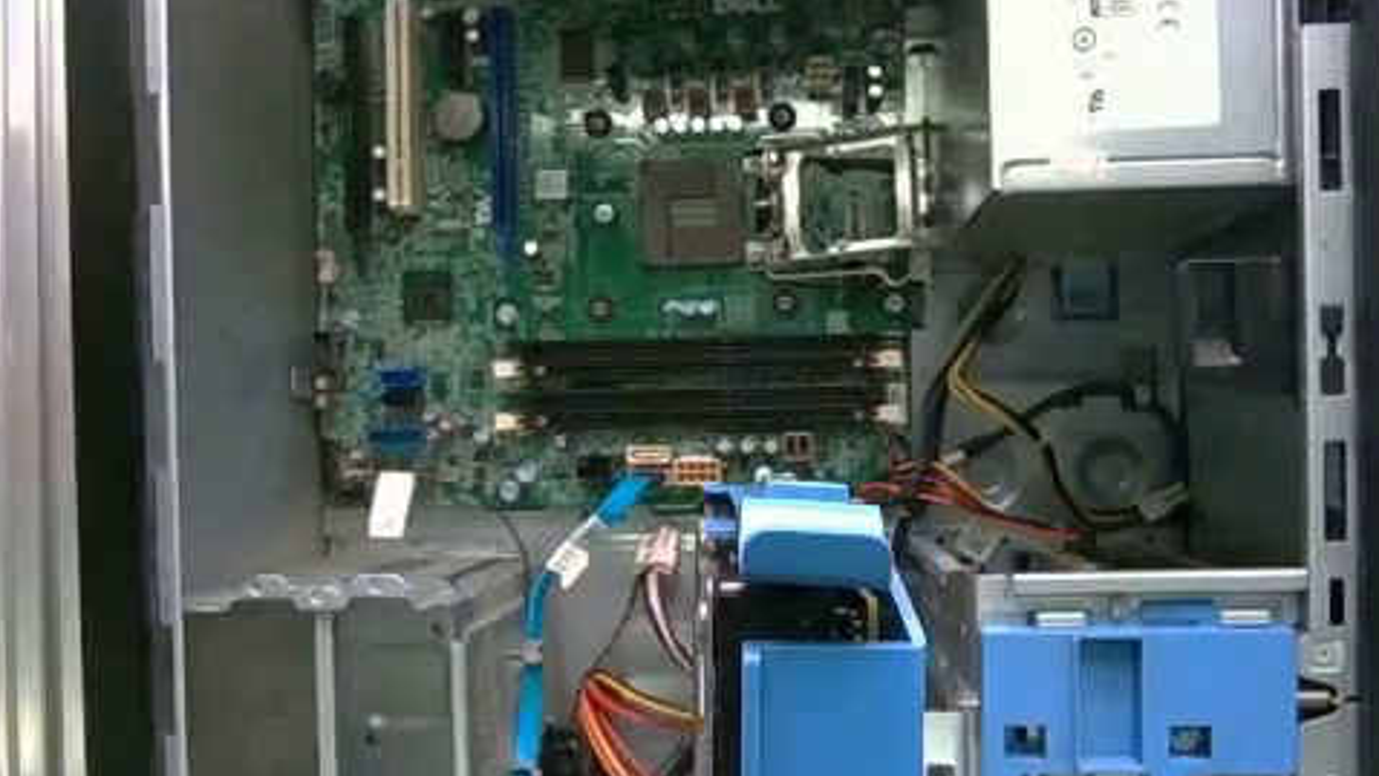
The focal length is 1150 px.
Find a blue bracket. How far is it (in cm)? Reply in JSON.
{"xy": [1169, 702], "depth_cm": 29.6}
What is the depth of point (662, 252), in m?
0.46
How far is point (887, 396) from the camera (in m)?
0.45
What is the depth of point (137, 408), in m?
0.32
